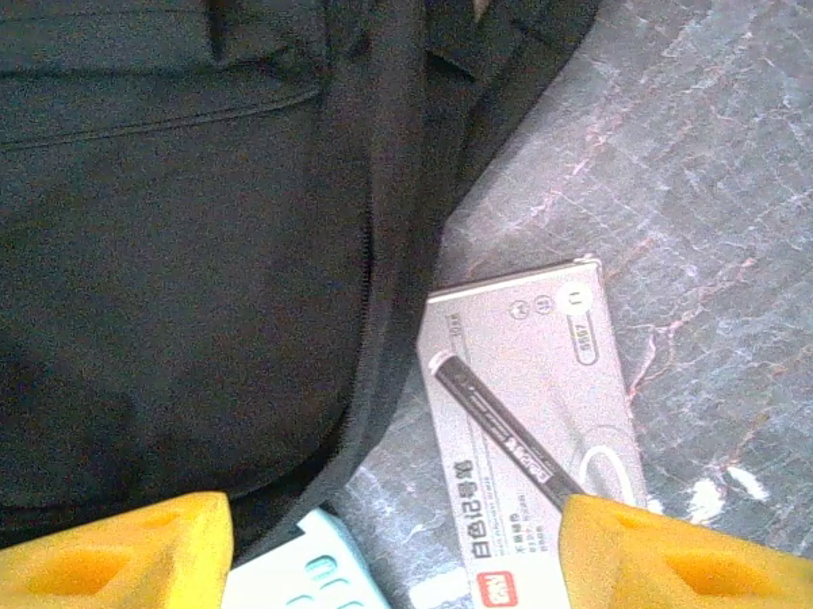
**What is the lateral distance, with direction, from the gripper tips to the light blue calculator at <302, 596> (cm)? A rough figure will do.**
5 centimeters to the left.

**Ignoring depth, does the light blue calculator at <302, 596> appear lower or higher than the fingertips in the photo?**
Lower.

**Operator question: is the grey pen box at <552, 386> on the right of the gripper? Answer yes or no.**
Yes.

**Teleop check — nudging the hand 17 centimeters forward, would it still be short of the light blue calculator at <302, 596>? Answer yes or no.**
No.

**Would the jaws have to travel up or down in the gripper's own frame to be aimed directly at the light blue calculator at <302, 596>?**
Down.

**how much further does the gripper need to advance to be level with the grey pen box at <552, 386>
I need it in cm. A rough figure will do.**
12 centimeters.

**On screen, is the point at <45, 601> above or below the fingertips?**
Below.

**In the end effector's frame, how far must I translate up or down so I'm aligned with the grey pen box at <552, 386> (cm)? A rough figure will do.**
5 centimeters down.

